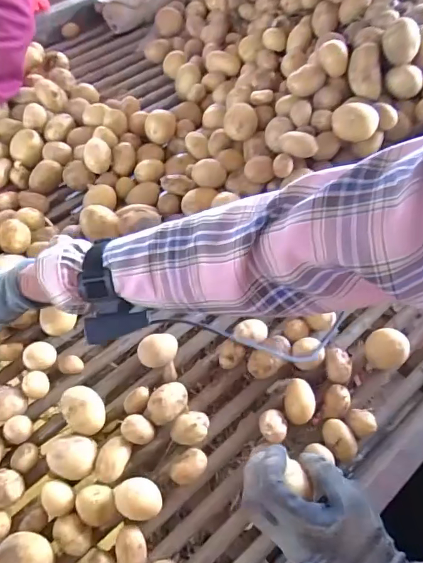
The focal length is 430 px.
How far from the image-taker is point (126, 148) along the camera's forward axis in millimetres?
659

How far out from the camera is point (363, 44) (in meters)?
0.59

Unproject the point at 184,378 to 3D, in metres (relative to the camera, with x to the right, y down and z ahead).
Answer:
(-0.034, 0.122, 0.535)

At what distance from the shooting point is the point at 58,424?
497mm

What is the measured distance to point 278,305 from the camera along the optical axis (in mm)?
385

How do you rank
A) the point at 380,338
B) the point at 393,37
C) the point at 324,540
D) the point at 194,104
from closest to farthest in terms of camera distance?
the point at 324,540 → the point at 380,338 → the point at 393,37 → the point at 194,104

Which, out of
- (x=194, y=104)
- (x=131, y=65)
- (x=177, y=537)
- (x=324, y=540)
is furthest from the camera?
(x=131, y=65)

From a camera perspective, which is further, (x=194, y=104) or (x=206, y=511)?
(x=194, y=104)

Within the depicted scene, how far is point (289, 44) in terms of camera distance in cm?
68.9

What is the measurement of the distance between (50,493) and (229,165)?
1.533 ft

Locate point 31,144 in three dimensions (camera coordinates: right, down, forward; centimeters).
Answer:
(-29.2, -22.2, 68.9)

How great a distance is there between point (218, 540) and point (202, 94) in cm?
66.5

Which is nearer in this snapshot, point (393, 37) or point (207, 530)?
point (207, 530)

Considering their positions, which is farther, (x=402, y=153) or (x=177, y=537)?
(x=177, y=537)

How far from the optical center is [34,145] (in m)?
0.69

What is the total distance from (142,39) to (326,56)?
463 millimetres

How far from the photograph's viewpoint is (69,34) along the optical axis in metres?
0.88

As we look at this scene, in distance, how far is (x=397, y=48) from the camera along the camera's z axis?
58.0 centimetres

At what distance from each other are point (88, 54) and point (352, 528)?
91.6 centimetres

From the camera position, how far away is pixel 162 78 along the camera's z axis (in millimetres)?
846

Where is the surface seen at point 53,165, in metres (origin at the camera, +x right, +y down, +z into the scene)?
(-0.244, -0.179, 0.658)

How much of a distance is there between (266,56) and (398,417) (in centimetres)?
60.3

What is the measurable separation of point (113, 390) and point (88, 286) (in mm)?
164
